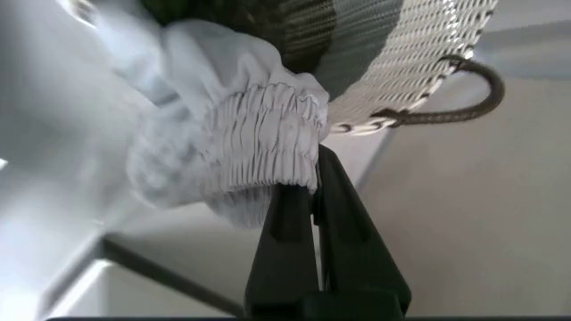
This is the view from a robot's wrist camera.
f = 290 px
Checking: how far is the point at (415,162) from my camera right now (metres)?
About 0.877 meters.
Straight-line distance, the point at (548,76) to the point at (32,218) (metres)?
About 1.302 meters.
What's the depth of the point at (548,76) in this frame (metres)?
About 0.811 meters.
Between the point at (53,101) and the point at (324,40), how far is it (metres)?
About 0.519 meters.
